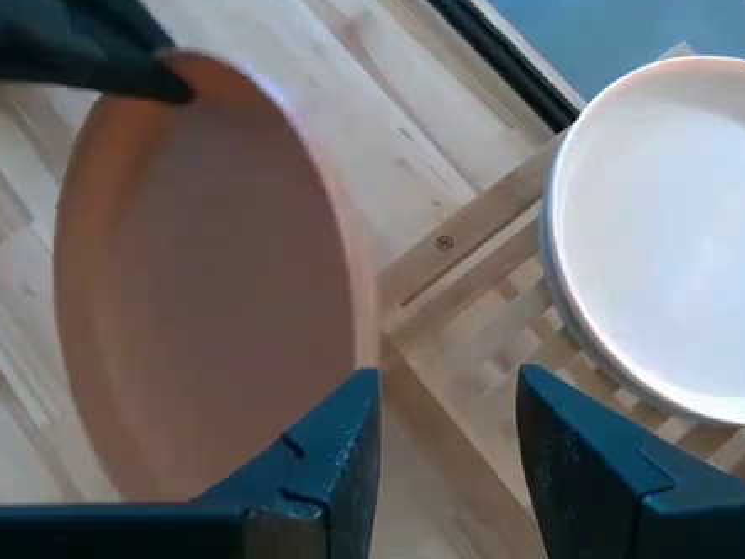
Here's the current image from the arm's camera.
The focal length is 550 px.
Input: how far forward along the gripper's pointing direction is the plate at column 732, row 251 relative to the finger tips
Output: 17.0 cm.
Input: Quick one: lateral offset from the jaws to the plate at column 732, row 251?
Output: Right 15.7 cm.
